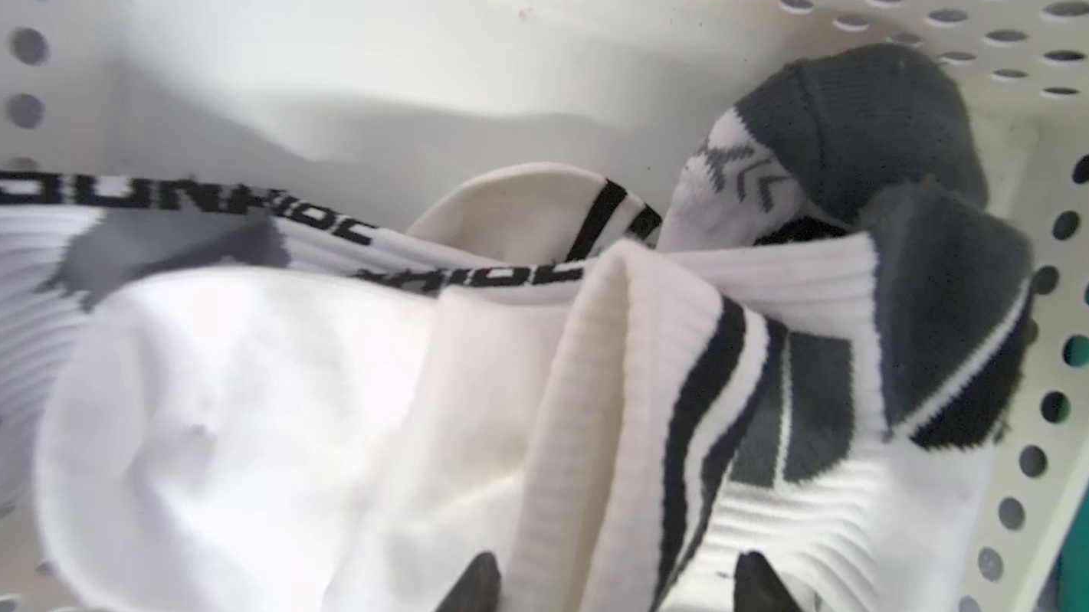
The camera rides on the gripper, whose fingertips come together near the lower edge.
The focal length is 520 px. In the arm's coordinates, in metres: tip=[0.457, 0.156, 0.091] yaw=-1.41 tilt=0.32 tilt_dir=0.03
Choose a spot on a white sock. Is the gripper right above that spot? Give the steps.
White sock: pixel (536, 212)
Where the gripper would land: (616, 588)
Gap right in the image ≈ -0.021 m
Gap up in the image ≈ 0.064 m
Image right, in the arm's axes = (cos(yaw), sin(yaw)) = (cos(-1.41), sin(-1.41)) = (0.160, -0.987)
Image up, in the arm's axes = (-sin(yaw), cos(yaw)) = (0.987, 0.160)
Move = gap right · image right + gap up · image up = -0.021 · (0.160, -0.987) + 0.064 · (0.987, 0.160) = (0.060, 0.031) m
Target = tip + move = (0.457, 0.156) + (0.060, 0.031) = (0.517, 0.187) m
Length of the move = √(0.060² + 0.031²) = 0.068 m
Lined up (within 0.02 m)? 0.068 ≥ 0.02, so no
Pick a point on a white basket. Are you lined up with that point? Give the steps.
White basket: pixel (316, 24)
Where the gripper would land: (616, 588)
Gap right in the image ≈ -0.082 m
Gap up in the image ≈ 0.113 m
Image right, in the arm's axes = (cos(yaw), sin(yaw)) = (cos(-1.41), sin(-1.41)) = (0.160, -0.987)
Image up, in the arm's axes = (-sin(yaw), cos(yaw)) = (0.987, 0.160)
Move = gap right · image right + gap up · image up = -0.082 · (0.160, -0.987) + 0.113 · (0.987, 0.160) = (0.098, 0.099) m
Target = tip + move = (0.457, 0.156) + (0.098, 0.099) = (0.555, 0.255) m
Length of the move = √(0.098² + 0.099²) = 0.139 m
Lined up (within 0.02 m)? 0.139 ≥ 0.02, so no
